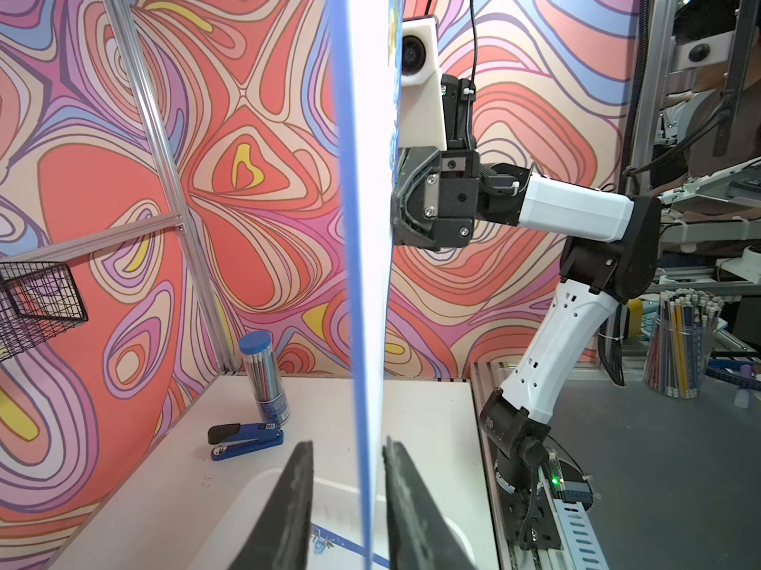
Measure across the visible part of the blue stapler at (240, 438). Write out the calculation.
Physical span ≈ 15.5 cm
Endpoints: (209, 444), (282, 431)
Span in pixels = √((282 − 209)² + (444 − 431)²) = 74 px
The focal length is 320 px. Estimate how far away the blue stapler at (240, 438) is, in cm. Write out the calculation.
Depth = focal length × physical span ÷ span in pixels = 320 × 15.5 ÷ 74 = 67.0 cm
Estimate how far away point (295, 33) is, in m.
0.653
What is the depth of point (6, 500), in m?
0.520
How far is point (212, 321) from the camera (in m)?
0.995
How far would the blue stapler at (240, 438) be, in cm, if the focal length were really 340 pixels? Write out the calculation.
Depth = focal length × physical span ÷ span in pixels = 340 × 15.5 ÷ 74 = 71.2 cm
